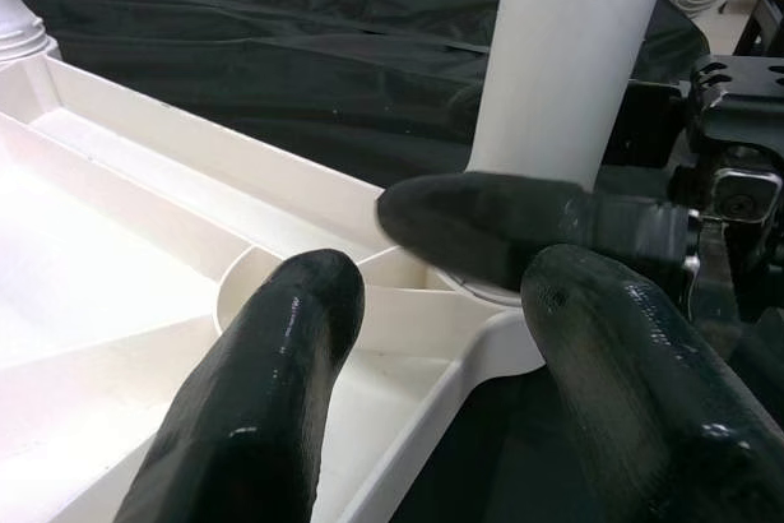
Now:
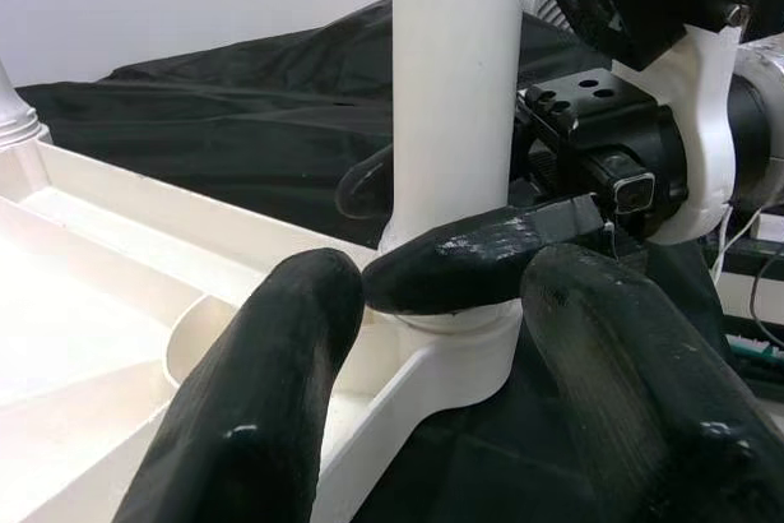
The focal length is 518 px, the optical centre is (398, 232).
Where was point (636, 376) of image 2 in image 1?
on the gripper
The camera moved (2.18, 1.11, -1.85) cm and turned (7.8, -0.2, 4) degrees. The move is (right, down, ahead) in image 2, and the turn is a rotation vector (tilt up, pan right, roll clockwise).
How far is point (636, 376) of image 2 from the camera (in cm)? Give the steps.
Same point in image 1: it moves with the camera, so can't triangulate
Depth by eye ≈ 6.1 cm
